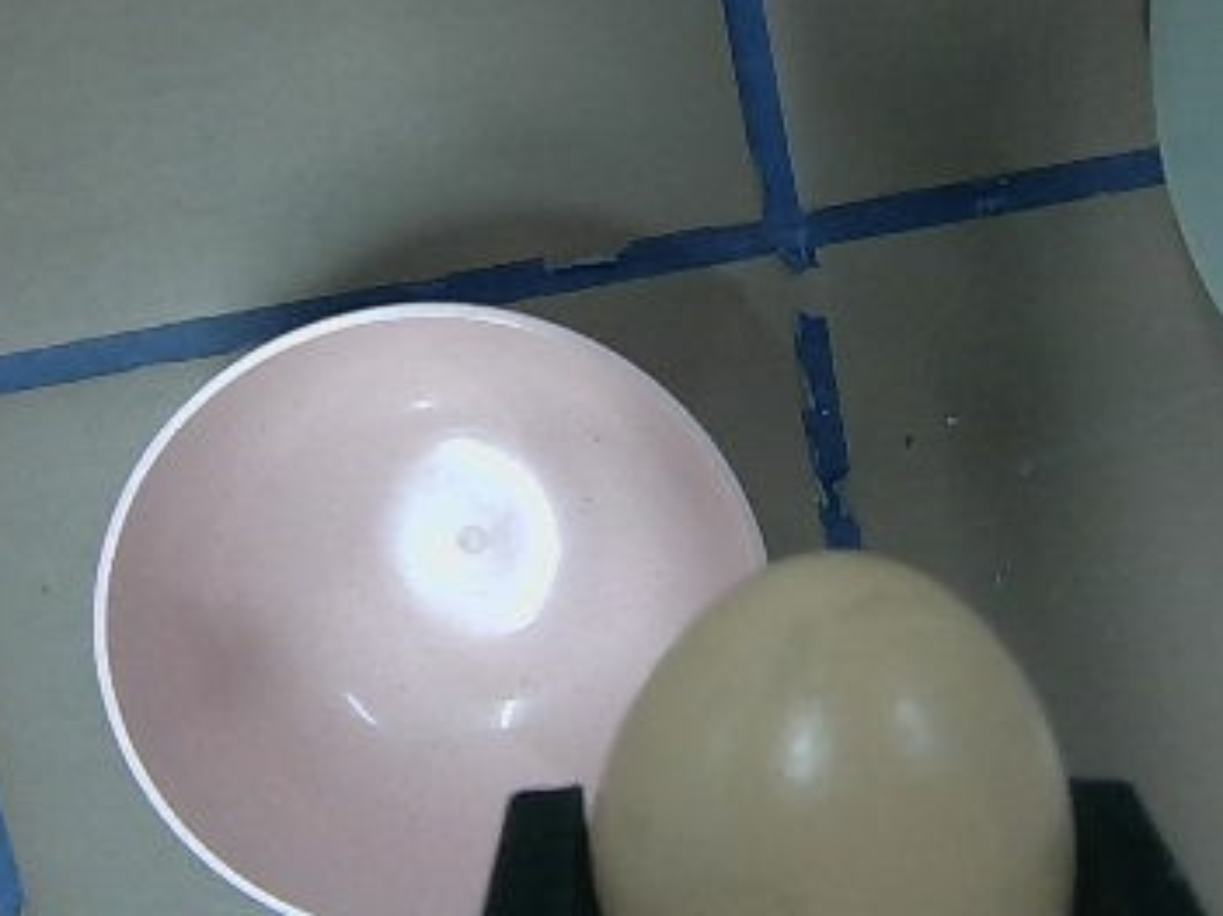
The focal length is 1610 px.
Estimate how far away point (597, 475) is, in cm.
40.1
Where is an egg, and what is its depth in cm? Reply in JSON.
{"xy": [834, 862], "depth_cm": 13.8}
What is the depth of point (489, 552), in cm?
41.1
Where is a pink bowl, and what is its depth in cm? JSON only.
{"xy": [416, 545], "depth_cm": 41.0}
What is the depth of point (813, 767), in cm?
14.2
